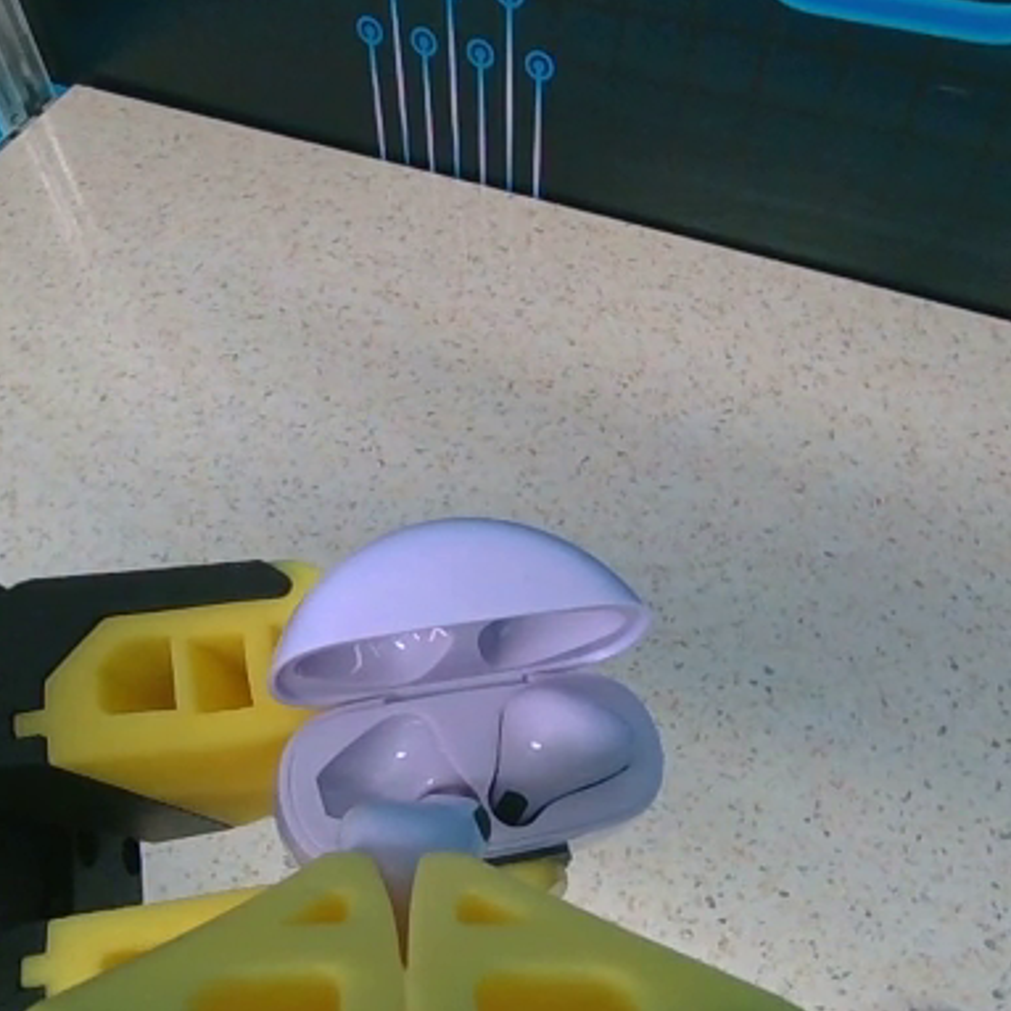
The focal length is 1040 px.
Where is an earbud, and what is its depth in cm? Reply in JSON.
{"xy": [566, 743], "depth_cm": 12.3}
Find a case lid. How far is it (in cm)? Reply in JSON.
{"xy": [444, 605], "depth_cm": 11.8}
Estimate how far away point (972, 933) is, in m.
0.383
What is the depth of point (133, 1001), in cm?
6.7
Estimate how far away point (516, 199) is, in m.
0.646
